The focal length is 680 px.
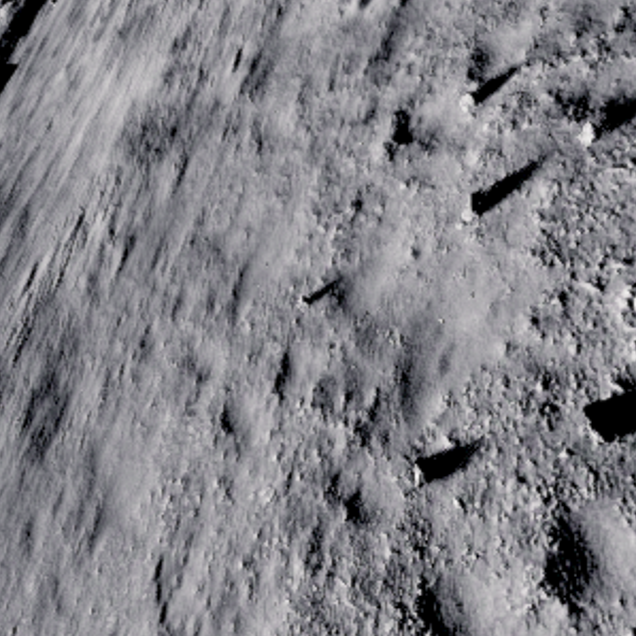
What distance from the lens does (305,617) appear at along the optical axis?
19.6 ft

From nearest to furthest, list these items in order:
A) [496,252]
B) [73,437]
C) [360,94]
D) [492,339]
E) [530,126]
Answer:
[492,339] → [496,252] → [530,126] → [360,94] → [73,437]

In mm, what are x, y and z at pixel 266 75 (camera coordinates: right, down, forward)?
(-1105, -4585, 13688)

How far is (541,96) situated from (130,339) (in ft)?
26.1

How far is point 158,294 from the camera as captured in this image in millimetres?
12507

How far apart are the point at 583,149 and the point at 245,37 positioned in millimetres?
11195

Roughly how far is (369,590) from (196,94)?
552 inches

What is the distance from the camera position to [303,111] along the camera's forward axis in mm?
11572

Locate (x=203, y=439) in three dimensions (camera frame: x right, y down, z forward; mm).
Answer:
(-1549, 1613, 8794)

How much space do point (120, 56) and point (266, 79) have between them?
63.6ft

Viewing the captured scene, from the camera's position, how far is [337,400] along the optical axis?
724 cm

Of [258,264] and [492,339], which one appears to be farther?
[258,264]

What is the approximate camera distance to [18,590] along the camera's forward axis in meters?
10.7

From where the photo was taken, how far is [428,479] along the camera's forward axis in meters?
5.82

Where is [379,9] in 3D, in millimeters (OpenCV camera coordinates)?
(791, -4586, 11223)

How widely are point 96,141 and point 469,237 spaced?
2081cm

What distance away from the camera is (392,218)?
8.22 metres

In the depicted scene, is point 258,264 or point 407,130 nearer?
point 407,130

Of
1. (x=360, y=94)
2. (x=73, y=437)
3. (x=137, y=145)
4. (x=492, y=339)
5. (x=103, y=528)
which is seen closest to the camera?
(x=492, y=339)

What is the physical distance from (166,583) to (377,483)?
324 cm

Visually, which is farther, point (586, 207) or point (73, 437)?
point (73, 437)

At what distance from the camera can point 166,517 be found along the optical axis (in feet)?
27.8

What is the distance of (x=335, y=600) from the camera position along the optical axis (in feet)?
19.2
